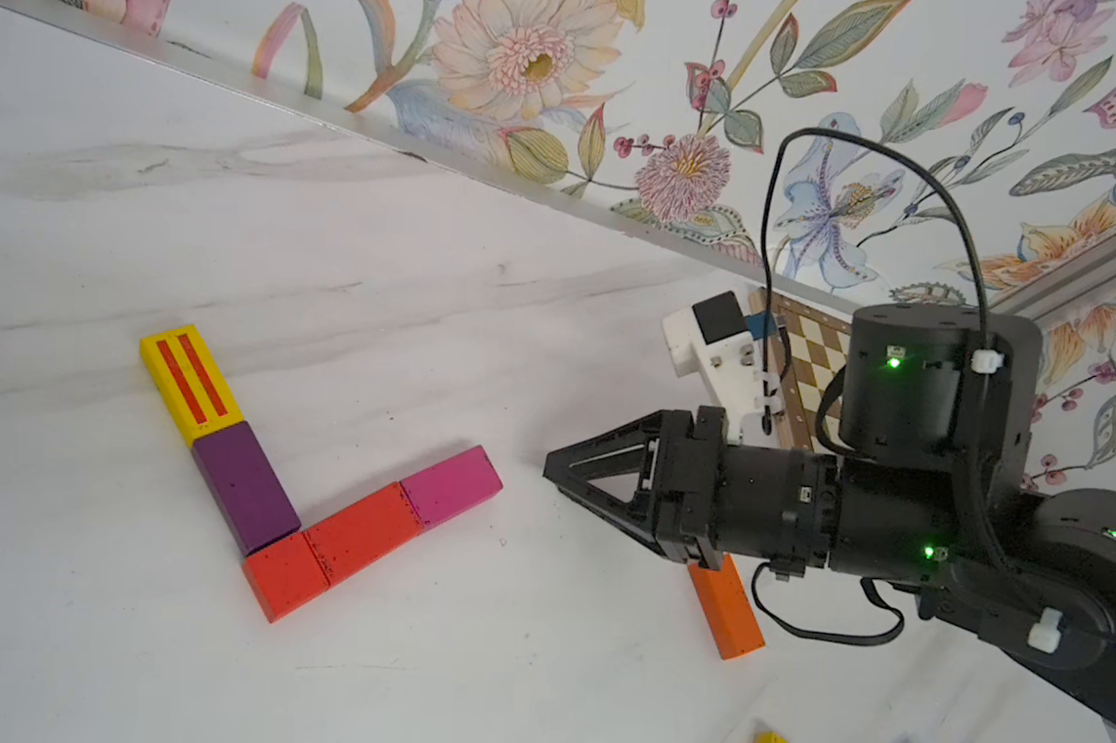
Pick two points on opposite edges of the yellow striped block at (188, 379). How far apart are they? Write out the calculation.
Real size ≈ 5.5 cm
Endpoints: (165, 334), (215, 431)
Size in the image = √((215 - 165)² + (431 - 334)²) = 109 px
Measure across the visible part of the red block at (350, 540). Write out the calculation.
Real size ≈ 5.6 cm
Endpoints: (318, 559), (410, 506)
Size in the image = √((410 - 318)² + (559 - 506)²) = 106 px
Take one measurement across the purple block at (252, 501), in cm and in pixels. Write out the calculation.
Real size ≈ 6.0 cm
Endpoints: (217, 431), (273, 542)
Size in the image = √((273 - 217)² + (542 - 431)²) = 124 px
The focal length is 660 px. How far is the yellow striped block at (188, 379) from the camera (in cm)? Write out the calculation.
Distance = focal length × real size / size in the image = 660 × 5.5 / 109 = 33.3 cm
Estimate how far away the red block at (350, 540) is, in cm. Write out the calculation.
Distance = focal length × real size / size in the image = 660 × 5.6 / 106 = 34.9 cm
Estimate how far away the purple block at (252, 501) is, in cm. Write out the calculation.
Distance = focal length × real size / size in the image = 660 × 6.0 / 124 = 31.9 cm
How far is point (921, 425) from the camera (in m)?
0.272
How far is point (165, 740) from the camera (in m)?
0.279
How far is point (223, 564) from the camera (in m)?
0.319
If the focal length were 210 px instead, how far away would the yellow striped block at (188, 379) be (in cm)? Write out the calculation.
Distance = focal length × real size / size in the image = 210 × 5.5 / 109 = 10.6 cm
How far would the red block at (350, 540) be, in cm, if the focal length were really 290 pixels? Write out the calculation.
Distance = focal length × real size / size in the image = 290 × 5.6 / 106 = 15.3 cm
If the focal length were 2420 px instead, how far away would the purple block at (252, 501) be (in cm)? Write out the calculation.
Distance = focal length × real size / size in the image = 2420 × 6.0 / 124 = 117.1 cm
